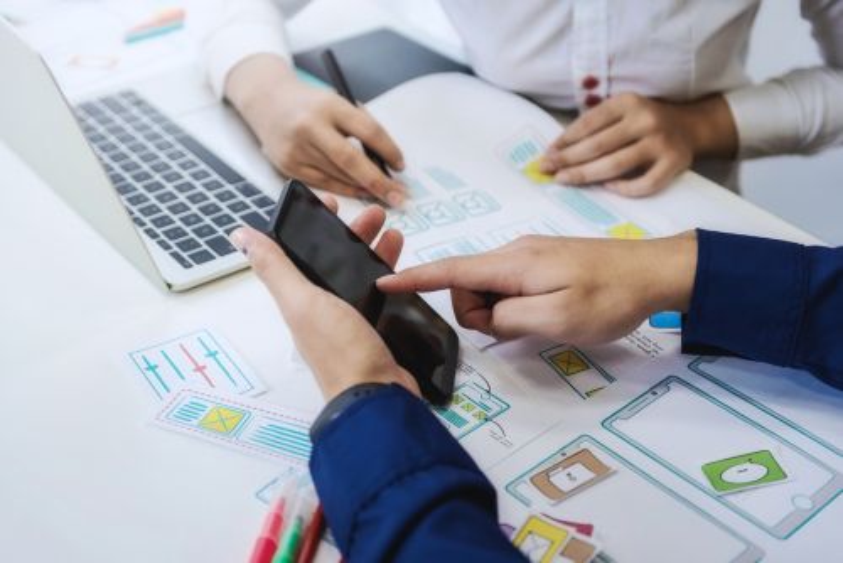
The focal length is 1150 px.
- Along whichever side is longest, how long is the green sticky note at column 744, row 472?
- 0.048 m
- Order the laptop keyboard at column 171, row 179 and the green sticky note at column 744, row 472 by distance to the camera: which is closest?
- the green sticky note
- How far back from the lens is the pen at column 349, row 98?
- 1.066 m
